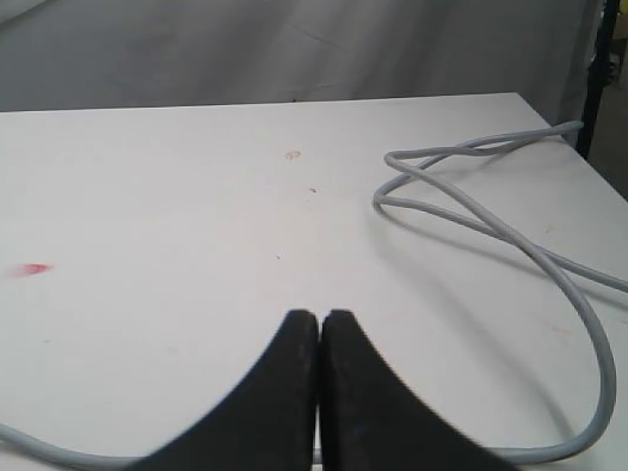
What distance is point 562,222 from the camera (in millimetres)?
478

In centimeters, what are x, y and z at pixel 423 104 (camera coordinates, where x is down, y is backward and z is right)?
(-15.0, -67.2, 12.5)

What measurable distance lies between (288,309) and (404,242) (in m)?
0.116

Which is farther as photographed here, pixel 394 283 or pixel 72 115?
pixel 72 115

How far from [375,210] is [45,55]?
2.151ft

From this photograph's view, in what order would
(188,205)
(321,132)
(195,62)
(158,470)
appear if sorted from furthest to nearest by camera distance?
(195,62) > (321,132) > (188,205) > (158,470)

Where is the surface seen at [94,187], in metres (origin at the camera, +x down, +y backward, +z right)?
(-0.043, -0.523, -0.195)

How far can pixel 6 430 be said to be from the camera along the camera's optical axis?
0.313 meters

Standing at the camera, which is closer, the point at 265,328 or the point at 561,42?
the point at 265,328

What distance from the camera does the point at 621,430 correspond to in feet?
1.048

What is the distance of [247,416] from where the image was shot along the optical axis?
77 millimetres

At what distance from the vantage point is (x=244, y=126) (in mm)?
627

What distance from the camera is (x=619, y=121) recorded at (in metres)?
2.256

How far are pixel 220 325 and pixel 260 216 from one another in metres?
0.127

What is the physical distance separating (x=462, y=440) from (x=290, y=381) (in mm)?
26

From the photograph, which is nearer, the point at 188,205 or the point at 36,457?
the point at 36,457

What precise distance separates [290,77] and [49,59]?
1.216ft

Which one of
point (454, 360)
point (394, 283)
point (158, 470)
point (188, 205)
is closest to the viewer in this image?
point (158, 470)

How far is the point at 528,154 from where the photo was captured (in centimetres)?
57.2

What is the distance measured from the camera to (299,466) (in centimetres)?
6.4

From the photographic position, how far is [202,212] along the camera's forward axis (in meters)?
0.492

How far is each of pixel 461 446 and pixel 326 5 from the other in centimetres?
92.1

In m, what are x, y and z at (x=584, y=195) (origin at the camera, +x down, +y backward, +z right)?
(-0.035, -0.512, 0.233)
